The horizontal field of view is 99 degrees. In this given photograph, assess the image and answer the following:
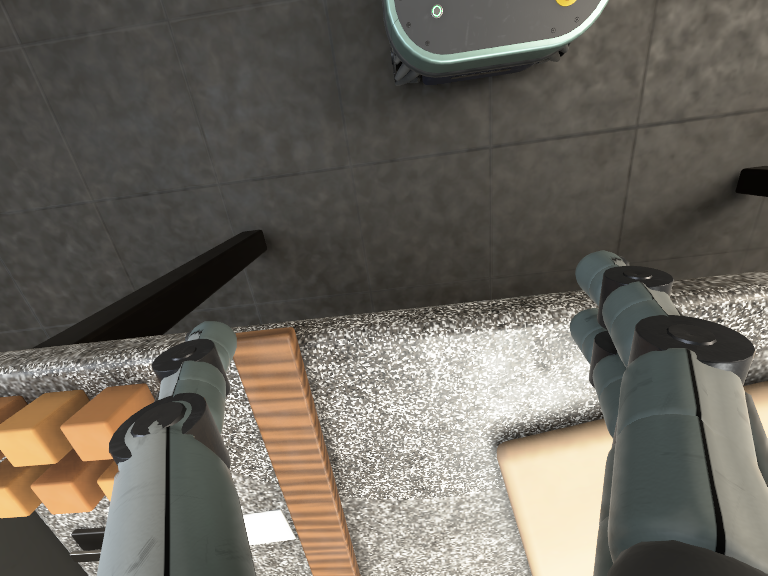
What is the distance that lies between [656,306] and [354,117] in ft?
3.15

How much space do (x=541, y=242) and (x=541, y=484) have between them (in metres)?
0.83

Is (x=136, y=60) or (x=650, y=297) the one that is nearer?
(x=650, y=297)

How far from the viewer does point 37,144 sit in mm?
937

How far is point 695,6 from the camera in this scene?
2.598 ft

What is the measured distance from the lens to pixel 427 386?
333mm

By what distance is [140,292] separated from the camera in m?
0.58

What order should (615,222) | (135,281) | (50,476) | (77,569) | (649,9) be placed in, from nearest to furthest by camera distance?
(50,476) < (649,9) < (615,222) < (135,281) < (77,569)

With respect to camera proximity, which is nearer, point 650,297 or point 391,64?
point 650,297

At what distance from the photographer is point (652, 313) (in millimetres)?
74

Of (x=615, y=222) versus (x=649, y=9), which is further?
(x=615, y=222)

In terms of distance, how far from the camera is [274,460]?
35.2 centimetres

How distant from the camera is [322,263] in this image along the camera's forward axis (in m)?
1.06

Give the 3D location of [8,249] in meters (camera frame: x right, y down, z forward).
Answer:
(-1.226, -0.126, 1.063)

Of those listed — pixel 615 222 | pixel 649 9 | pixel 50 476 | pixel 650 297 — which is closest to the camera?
pixel 650 297

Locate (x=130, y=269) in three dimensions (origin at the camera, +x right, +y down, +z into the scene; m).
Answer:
(-0.843, -0.062, 1.083)

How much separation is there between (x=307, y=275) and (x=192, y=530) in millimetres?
1057

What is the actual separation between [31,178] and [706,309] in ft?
5.08

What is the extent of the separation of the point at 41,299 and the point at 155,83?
865 millimetres

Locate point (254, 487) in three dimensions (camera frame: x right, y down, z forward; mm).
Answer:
(-158, 243, 396)

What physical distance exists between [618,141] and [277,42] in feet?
3.14

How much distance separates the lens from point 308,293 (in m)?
1.11

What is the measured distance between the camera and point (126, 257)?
3.501 feet
